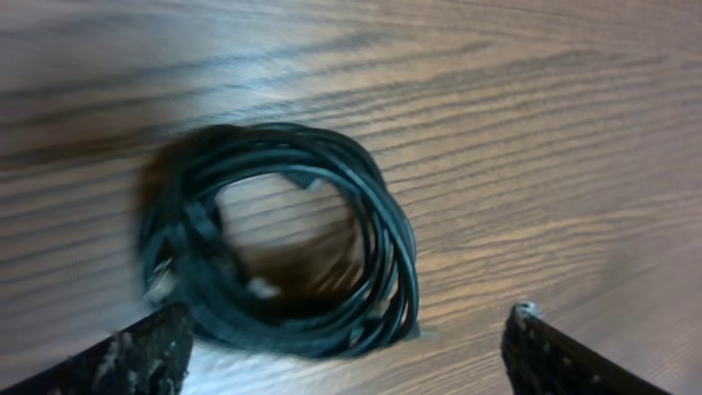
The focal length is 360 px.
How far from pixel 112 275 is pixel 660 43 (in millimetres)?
394

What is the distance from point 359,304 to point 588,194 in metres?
0.214

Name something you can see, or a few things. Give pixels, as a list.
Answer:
- cables [285,247]

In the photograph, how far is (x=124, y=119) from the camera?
0.432 feet

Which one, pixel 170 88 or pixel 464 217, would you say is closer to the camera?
pixel 170 88

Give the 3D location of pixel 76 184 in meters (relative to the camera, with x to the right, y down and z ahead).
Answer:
(-0.101, -0.005, 0.129)

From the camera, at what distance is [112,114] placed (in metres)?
0.130

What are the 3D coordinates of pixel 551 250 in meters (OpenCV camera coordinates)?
(0.149, 0.039, 0.266)

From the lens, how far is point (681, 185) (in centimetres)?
33.9

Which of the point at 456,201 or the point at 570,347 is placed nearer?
the point at 570,347

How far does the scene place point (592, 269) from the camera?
0.978 ft

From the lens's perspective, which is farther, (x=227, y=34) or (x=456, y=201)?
(x=456, y=201)

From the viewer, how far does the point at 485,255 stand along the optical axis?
234 millimetres

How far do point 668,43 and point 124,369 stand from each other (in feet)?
1.301

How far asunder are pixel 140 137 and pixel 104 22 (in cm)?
4.1

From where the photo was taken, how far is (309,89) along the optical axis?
6.32 inches

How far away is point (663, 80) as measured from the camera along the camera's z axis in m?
0.289

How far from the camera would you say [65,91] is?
122mm
